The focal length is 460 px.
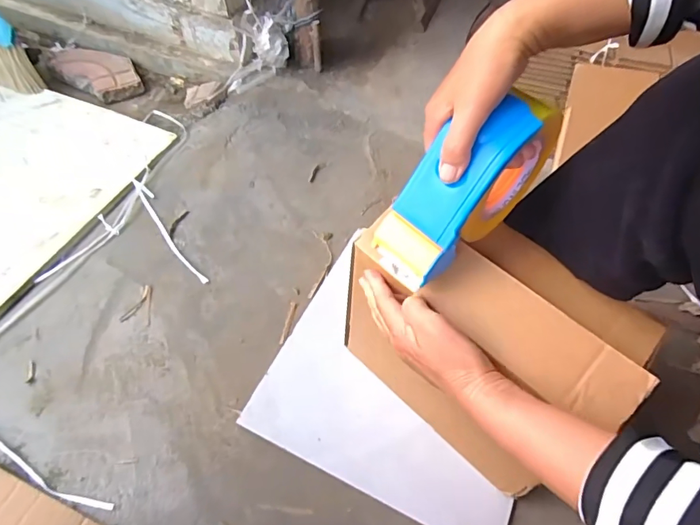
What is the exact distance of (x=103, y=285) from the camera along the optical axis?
0.682 metres

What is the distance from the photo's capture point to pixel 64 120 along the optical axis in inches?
34.60

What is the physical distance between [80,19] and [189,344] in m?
0.881

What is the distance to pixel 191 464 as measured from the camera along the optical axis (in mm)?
547

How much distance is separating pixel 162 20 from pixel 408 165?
62.1 cm

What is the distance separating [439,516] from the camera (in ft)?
1.661

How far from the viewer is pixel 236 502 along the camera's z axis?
527 millimetres

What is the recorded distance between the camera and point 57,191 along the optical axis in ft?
2.637

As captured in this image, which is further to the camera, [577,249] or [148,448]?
[148,448]

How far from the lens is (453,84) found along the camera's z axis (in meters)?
0.345

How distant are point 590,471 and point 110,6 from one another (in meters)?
1.192

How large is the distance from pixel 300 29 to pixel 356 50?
0.546 ft

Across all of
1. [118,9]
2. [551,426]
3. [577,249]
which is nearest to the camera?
[551,426]

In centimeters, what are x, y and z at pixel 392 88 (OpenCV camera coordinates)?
(8.8, -36.1, 95.5)

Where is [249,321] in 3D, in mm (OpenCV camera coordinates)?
(-145, 85, 661)

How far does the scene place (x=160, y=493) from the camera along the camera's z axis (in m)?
0.530

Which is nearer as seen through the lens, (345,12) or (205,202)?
(205,202)

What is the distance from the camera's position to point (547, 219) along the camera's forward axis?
0.412 meters

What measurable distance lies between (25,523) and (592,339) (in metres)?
0.607

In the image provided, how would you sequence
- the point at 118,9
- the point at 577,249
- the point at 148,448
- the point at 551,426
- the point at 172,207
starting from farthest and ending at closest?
the point at 118,9 → the point at 172,207 → the point at 148,448 → the point at 577,249 → the point at 551,426

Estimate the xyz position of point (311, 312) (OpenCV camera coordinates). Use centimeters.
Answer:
(-5.5, 7.1, 65.3)

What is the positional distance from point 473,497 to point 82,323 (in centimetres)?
56.0
